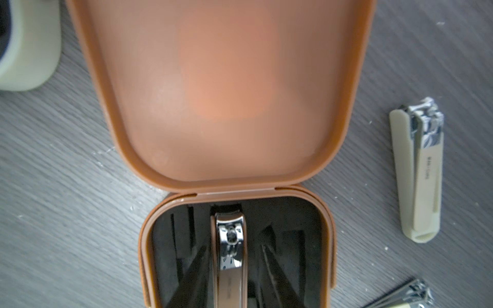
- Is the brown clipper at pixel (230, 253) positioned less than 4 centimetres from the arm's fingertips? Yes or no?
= yes
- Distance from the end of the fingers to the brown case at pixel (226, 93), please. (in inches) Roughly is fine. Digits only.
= 3
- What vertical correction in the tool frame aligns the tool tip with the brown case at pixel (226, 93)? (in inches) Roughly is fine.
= 3 up
